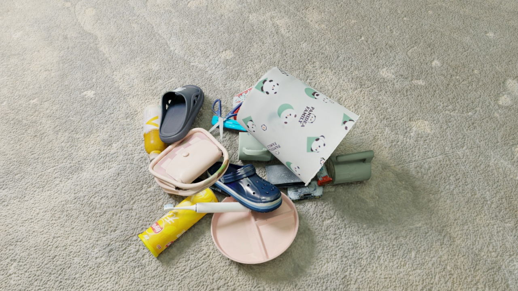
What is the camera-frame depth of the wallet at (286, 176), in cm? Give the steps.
Opposite edges: (265, 166), (304, 184)
True size across the line of sight ≈ 12.2 cm
Size in pixels = √((304 − 265)² + (184 − 166)²) = 43 px
Focal length ≈ 370 px
Distance from the camera = focal length × true size ÷ size in pixels = 370 × 12.2 ÷ 43 = 105.0 cm
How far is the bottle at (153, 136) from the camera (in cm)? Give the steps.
Opposite edges: (149, 105), (157, 156)
True size across the line of sight ≈ 15.4 cm
Size in pixels = √((157 − 149)² + (156 − 105)²) = 52 px
Distance from the camera = focal length × true size ÷ size in pixels = 370 × 15.4 ÷ 52 = 109.6 cm
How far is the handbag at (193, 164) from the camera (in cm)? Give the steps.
Opposite edges: (162, 189), (219, 142)
True size across the line of sight ≈ 19.6 cm
Size in pixels = √((219 − 162)² + (189 − 142)²) = 74 px
Distance from the camera = focal length × true size ÷ size in pixels = 370 × 19.6 ÷ 74 = 98.0 cm
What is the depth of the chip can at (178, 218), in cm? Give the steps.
Opposite edges: (146, 247), (211, 190)
True size across the line of sight ≈ 22.7 cm
Size in pixels = √((211 − 146)² + (247 − 190)²) = 86 px
Distance from the camera = focal length × true size ÷ size in pixels = 370 × 22.7 ÷ 86 = 97.7 cm
